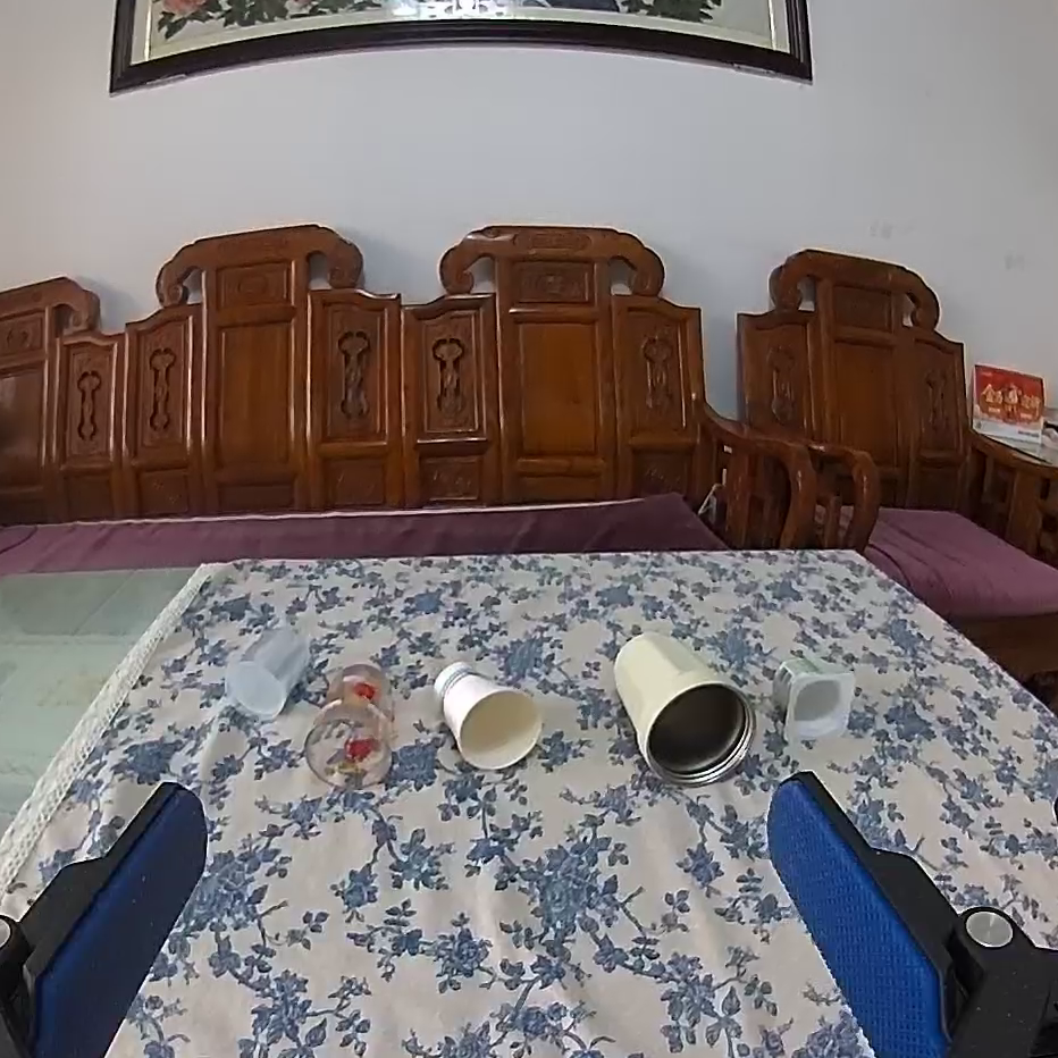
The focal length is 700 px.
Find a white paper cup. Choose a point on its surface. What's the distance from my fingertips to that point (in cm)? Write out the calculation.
Where the fingertips would meet: pixel (487, 769), depth ≈ 13.1 cm
White paper cup: pixel (493, 720), depth ≈ 53.9 cm
Ahead = object depth - fingertip depth = 53.9 - 13.1 = 40.8 cm
Right of the fingertips ≈ 0.4 cm
Down from the fingertips ≈ 6.9 cm
Straight-line distance = sqrt(ahead^2 + right^2 + down^2) = sqrt(40.8^2 + 0.4^2 + 6.9^2) = 41.4 cm
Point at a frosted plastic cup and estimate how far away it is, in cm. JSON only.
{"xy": [273, 664], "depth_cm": 61.3}
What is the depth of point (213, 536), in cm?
142.2
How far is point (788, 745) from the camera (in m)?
0.563
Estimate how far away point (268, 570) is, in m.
0.927
